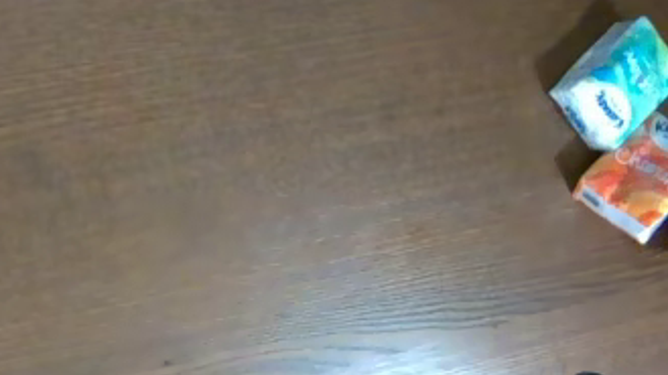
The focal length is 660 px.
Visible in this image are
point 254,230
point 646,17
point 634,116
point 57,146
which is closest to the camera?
point 57,146

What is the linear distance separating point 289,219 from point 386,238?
6.5 cm

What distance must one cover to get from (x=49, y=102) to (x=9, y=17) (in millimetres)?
54

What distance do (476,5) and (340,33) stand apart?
9.7 cm

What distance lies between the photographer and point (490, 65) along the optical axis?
0.45m

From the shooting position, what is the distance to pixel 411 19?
432mm

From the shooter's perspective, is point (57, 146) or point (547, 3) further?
point (547, 3)

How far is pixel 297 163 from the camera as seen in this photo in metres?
0.41

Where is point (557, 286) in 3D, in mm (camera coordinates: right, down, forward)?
(147, 66, 466)

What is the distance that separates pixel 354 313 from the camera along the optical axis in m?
0.42

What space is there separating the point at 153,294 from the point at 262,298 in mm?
66

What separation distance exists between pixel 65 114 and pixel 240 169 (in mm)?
108

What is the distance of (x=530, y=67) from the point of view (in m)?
0.46

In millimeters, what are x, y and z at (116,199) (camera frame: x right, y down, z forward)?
(-127, 7, 373)

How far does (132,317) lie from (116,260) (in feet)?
0.11

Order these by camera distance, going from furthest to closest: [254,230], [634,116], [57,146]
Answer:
[634,116], [254,230], [57,146]

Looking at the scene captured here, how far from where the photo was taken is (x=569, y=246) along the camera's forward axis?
469 mm

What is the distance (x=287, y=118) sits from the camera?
40.6cm

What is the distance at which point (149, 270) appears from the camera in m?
0.38

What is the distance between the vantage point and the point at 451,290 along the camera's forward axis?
441 millimetres

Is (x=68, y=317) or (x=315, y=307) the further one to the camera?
(x=315, y=307)

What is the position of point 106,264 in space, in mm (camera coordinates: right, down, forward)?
(-132, 45, 371)

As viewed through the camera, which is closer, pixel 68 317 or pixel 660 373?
pixel 68 317
